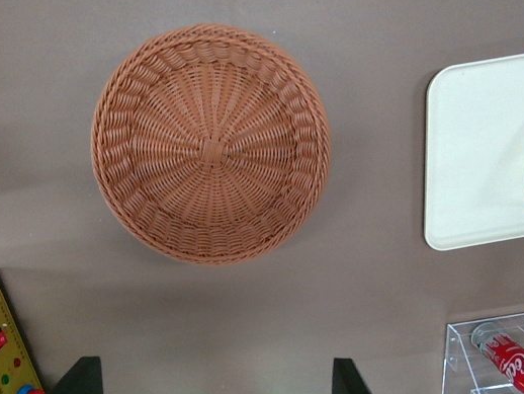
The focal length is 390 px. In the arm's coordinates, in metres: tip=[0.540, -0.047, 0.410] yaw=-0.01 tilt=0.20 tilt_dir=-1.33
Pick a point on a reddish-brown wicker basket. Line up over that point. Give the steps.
Reddish-brown wicker basket: at (211, 137)
Spot straight below the gripper: (223, 174)
Error right in the image: about -0.013 m
Error up in the image: about 0.050 m
Image right, in the arm's axes = (cos(yaw), sin(yaw)) = (cos(-0.01), sin(-0.01)) = (1.000, -0.010)
Image up, in the arm's axes = (-sin(yaw), cos(yaw)) = (0.010, 1.000)
Move = error right * image right + error up * image up = -0.013 * (1.000, -0.010) + 0.050 * (0.010, 1.000) = (-0.012, 0.050) m
Goal = tip + move = (0.540, -0.047) + (-0.012, 0.050) = (0.528, 0.003) m
Length of the move = sqrt((-0.012)^2 + 0.050^2) = 0.051 m
Lined up already (within 0.02 m)? 0.051 >= 0.02, so no
